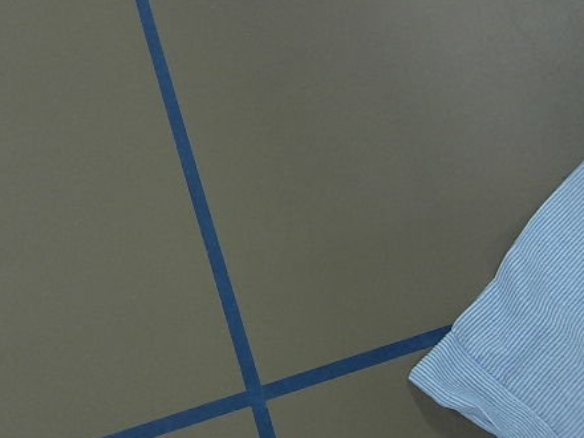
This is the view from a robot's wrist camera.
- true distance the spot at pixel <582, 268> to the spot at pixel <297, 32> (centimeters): 27.2
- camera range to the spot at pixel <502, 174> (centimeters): 44.8
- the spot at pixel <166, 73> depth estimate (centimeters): 47.1
